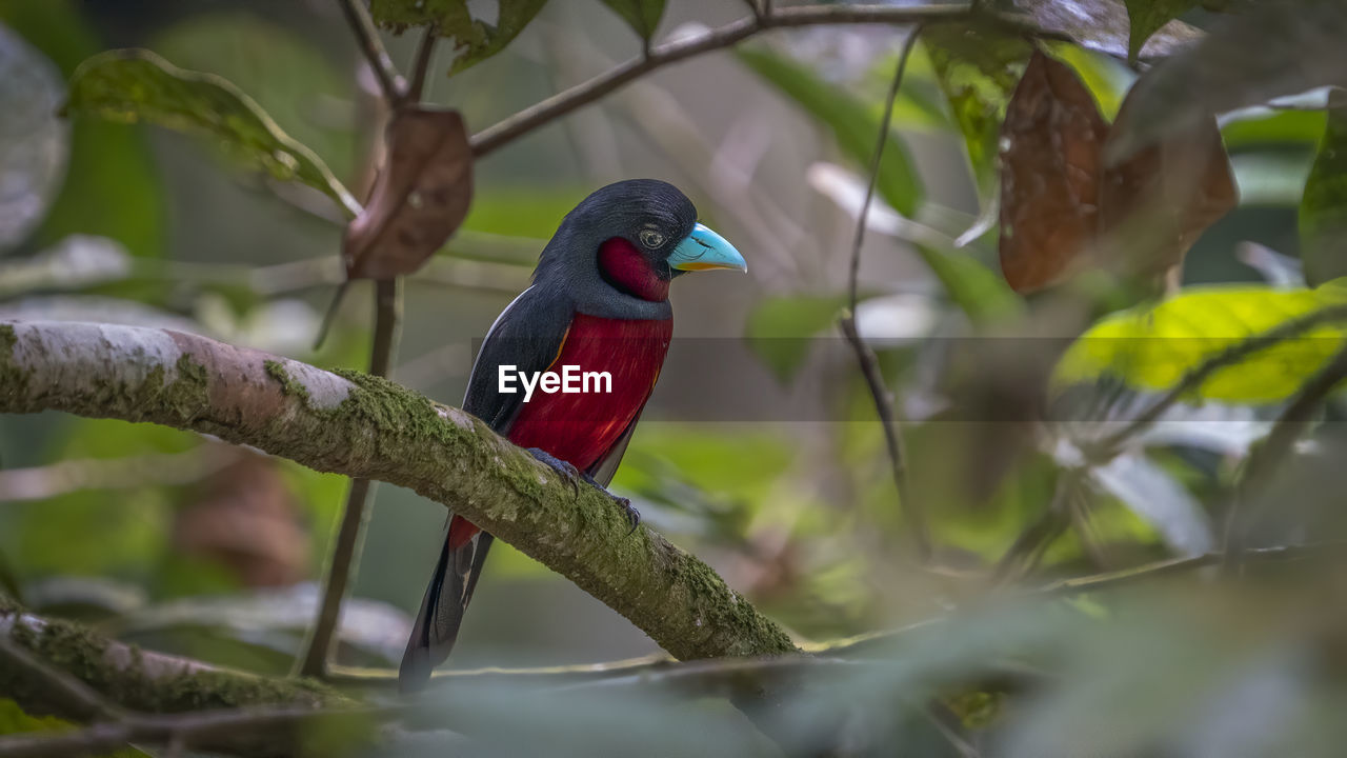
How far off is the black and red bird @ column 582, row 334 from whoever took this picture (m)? 0.499 meters
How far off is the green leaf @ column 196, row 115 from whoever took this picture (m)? 0.516 meters
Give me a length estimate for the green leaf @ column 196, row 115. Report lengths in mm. 114 millimeters
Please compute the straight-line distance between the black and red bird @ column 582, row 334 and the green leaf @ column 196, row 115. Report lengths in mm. 168 millimeters
